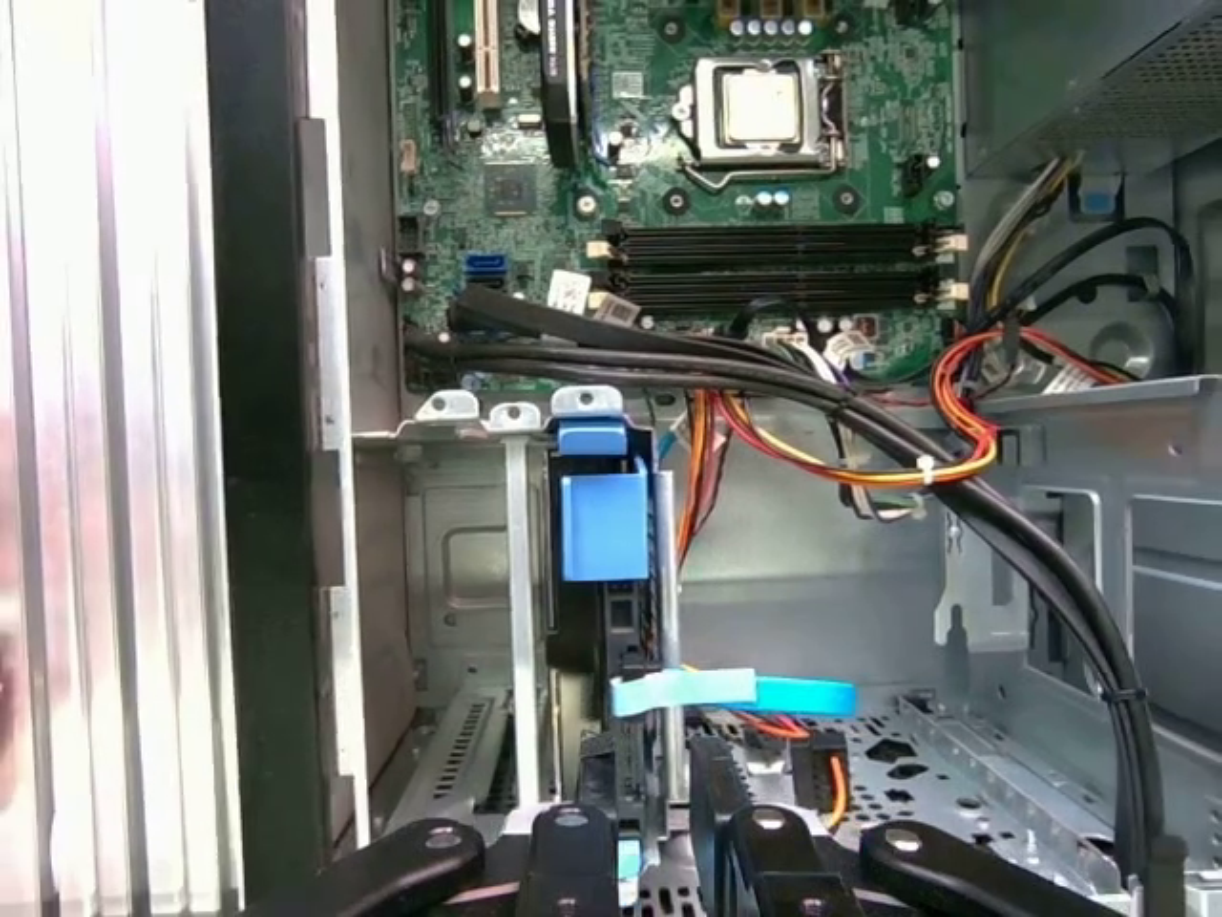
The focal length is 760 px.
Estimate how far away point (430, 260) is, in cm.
32.4
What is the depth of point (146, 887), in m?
0.348
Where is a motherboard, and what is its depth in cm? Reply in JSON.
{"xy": [652, 163], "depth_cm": 32.8}
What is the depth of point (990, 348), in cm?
31.7
